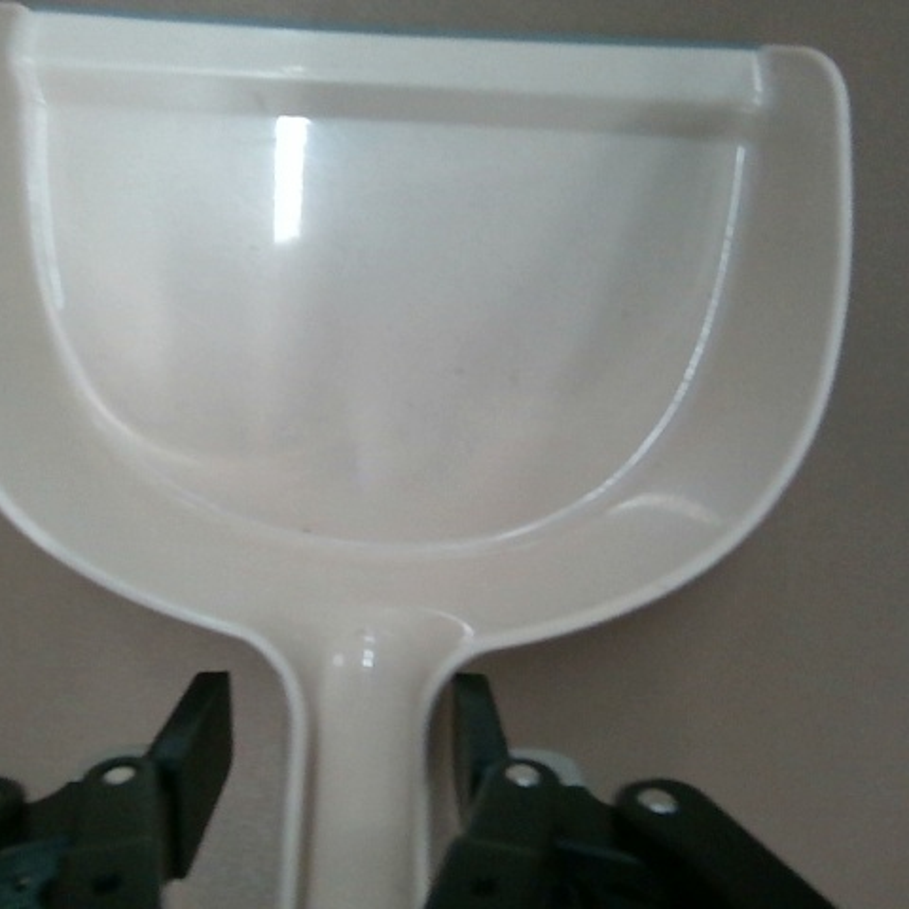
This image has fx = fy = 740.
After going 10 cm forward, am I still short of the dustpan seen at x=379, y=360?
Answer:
No
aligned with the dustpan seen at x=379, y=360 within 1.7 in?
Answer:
No
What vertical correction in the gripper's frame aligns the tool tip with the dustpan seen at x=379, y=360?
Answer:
8.7 cm up
